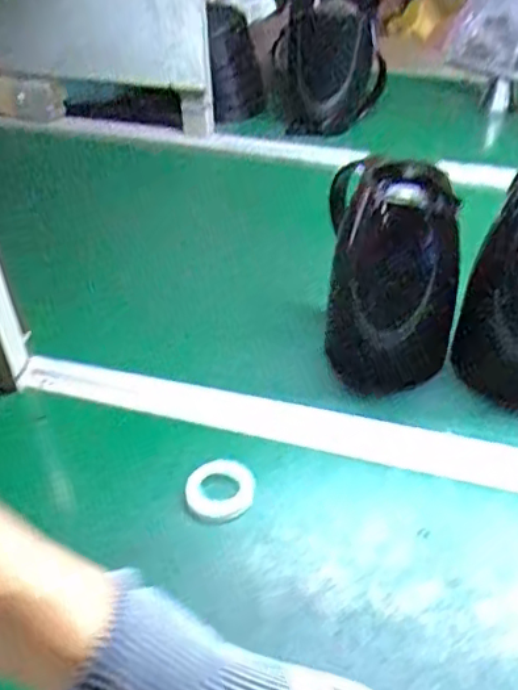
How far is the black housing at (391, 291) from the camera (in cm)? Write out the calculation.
Edge pixels: (394, 159), (385, 395)
Physical size ≈ 24.2 cm
Size in the image = √((394 - 385)² + (395 - 159)²) = 236 px
Focal length ≈ 730 px
Depth = focal length × physical size / size in the image = 730 × 24.2 / 236 = 74.9 cm
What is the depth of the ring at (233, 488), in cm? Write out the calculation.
Edge pixels: (183, 491), (255, 491)
Physical size ≈ 6.4 cm
Size in the image = 255 - 183 = 72 px
Depth = focal length × physical size / size in the image = 730 × 6.4 / 72 = 64.9 cm
